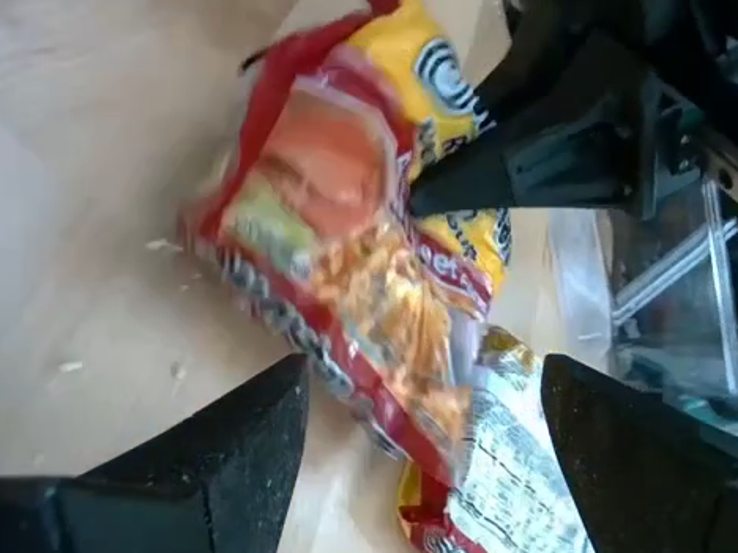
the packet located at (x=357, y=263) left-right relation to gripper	left
